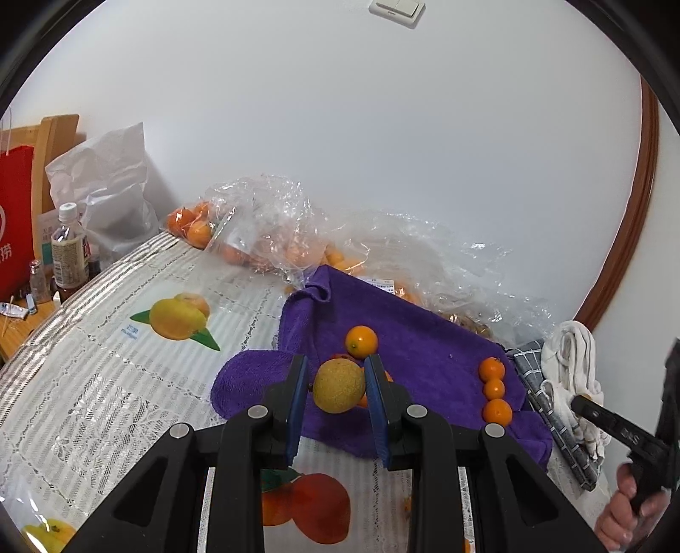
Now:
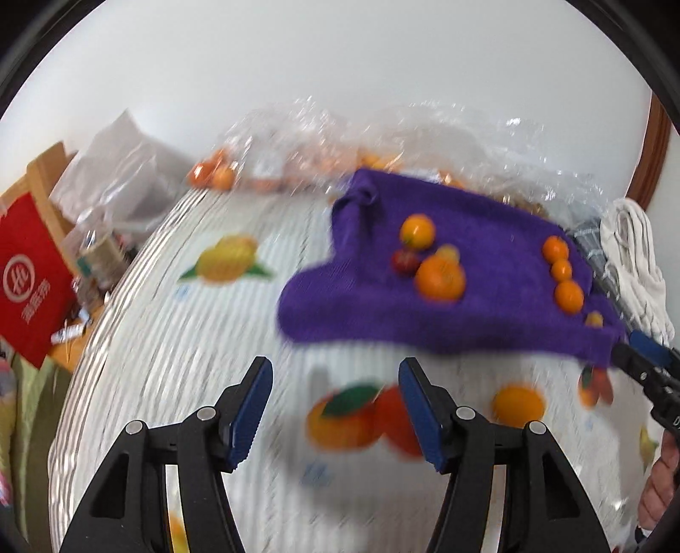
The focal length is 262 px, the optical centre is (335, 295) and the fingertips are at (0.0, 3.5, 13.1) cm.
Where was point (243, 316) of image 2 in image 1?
[181, 376]
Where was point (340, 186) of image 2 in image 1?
[301, 278]
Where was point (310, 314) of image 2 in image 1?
[244, 396]
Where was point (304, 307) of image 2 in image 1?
[239, 387]
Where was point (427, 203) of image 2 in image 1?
[376, 312]
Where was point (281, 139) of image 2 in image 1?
[262, 216]
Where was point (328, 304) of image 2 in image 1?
[262, 390]
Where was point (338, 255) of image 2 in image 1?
[283, 345]
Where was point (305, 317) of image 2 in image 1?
[238, 397]
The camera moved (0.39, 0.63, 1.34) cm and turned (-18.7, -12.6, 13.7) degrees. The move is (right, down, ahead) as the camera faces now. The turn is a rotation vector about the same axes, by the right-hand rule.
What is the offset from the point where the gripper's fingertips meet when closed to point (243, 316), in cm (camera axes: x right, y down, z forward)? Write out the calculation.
Same point in image 1: (181, 376)
Lens distortion: too large to triangulate
Depth by eye ≈ 18.4 cm
Right of the camera ≈ -6.8 cm
Down from the camera ≈ 1.6 cm
From the fingertips = (right, down, depth) - fingertips = (-6.8, 1.6, 18.4) - (0.0, 3.5, 13.1) = (-6.8, -1.9, 5.3) cm
Between the fingers? no
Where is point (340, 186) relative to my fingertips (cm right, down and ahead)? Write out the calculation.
Same point in image 1: (301, 278)
Lens distortion: small
With the camera's turn undone = (301, 278) rotated by (18.7, 12.6, -13.7) degrees = (344, 190)
Shift in x = 344 - 340 = 4 px, too small to triangulate
Depth by eye ≈ 26.8 cm
Right of the camera ≈ 0.5 cm
Down from the camera ≈ -11.9 cm
From the fingertips = (right, down, depth) - fingertips = (0.5, -11.9, 26.8) - (0.0, 3.5, 13.1) = (0.5, -15.4, 13.7) cm
Between the fingers? no
